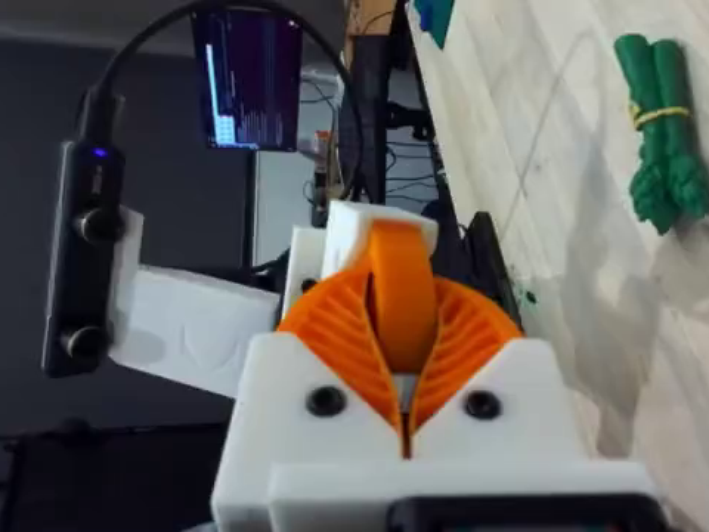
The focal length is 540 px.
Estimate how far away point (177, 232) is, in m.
1.810
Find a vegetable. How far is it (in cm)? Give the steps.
Pixel: (656, 133)
Opposite edges: (636, 35), (681, 225)
Size in the image = sqrt((681 - 636)^2 + (225 - 35)^2) = 195 px
True size: about 9.9 cm
Distance = focal length * true size / size in the image = 540 * 9.9 / 195 = 27.4 cm
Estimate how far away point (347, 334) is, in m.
0.166
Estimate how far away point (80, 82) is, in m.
1.818
